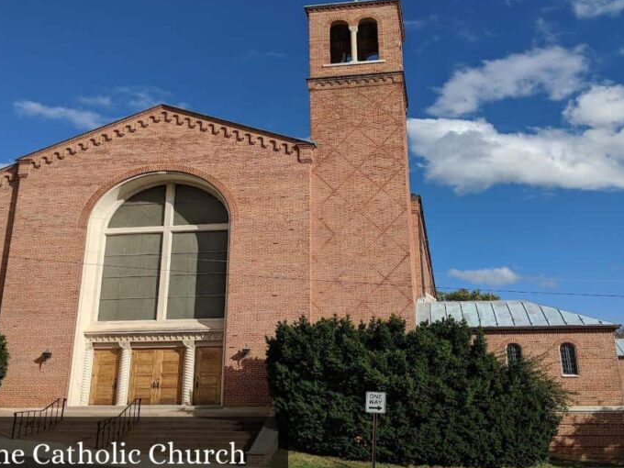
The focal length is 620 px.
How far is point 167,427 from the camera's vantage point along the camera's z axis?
17.5 metres

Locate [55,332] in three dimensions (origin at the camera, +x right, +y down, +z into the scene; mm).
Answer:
(-8777, 3371, 21392)

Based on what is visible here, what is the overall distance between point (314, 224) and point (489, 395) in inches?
339

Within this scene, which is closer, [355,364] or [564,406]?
[355,364]

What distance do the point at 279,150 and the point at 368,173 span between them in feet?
11.1

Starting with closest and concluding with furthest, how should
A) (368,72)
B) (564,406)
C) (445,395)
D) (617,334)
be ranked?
1. (445,395)
2. (564,406)
3. (368,72)
4. (617,334)

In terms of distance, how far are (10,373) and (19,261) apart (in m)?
3.94

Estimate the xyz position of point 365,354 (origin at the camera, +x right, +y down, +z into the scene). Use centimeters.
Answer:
(140, 314, 1624)

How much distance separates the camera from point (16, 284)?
22.2 m

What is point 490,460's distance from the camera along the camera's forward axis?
16134mm

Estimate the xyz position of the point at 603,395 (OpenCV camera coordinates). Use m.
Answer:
(10.00, 5.52, 21.32)

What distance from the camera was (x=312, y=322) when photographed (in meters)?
20.7

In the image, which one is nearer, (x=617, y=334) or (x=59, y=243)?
(x=59, y=243)

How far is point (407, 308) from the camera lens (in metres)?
20.8

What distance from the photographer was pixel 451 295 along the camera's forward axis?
58563mm

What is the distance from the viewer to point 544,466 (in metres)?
18.0

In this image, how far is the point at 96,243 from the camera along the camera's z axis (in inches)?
911

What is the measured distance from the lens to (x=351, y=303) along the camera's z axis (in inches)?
829

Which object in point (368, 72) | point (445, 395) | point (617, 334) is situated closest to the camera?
point (445, 395)

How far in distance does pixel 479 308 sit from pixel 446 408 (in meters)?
9.31

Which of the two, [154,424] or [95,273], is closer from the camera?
[154,424]

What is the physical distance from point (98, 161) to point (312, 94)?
8.64 meters

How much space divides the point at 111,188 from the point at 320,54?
9.80m
